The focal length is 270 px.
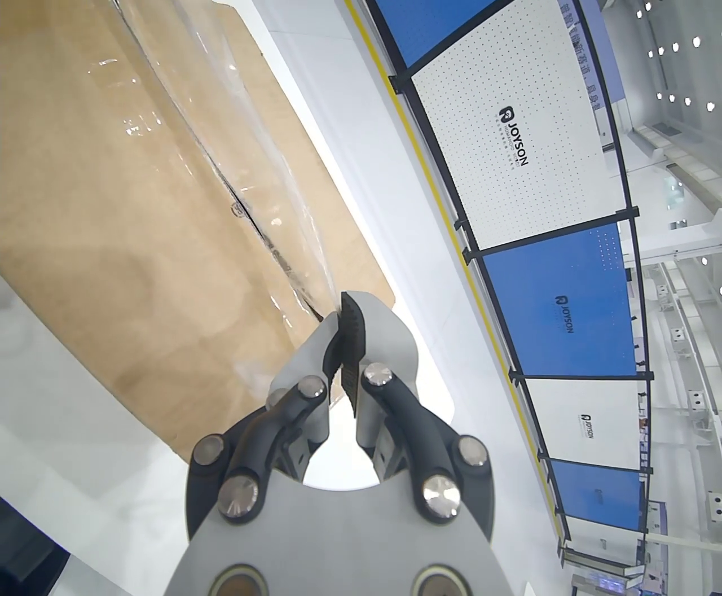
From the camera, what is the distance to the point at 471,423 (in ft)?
6.983

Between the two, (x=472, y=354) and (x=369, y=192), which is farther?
(x=472, y=354)

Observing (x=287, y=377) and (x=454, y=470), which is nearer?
(x=454, y=470)

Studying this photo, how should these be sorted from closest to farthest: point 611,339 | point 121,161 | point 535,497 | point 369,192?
point 121,161 → point 369,192 → point 611,339 → point 535,497

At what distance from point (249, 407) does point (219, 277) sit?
8.7 cm

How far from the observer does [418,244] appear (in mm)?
1931

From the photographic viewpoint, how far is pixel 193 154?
16.3cm

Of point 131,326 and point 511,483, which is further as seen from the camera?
point 511,483

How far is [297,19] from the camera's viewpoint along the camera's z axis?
1.393 metres

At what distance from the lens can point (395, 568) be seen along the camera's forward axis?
0.047 m

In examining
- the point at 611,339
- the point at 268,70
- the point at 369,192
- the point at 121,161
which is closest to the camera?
the point at 121,161

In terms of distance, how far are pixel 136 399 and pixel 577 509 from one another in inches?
197.12

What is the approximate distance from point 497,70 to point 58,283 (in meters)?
2.381

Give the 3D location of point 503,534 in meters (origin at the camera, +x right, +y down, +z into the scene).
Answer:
(1.383, 2.091, 2.322)

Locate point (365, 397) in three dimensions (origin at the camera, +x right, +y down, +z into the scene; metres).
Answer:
(0.005, 0.030, 0.082)

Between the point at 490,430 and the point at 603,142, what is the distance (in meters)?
2.302

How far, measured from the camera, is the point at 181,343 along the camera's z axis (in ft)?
0.524

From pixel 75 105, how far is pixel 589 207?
2.475m

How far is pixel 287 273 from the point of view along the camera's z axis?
18.9cm

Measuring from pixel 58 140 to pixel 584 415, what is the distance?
3.709 meters

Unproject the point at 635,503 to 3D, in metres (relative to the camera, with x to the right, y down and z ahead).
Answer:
(3.157, 2.225, 2.652)

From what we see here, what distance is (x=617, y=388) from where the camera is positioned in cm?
225.2

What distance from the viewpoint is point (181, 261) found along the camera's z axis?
0.161m
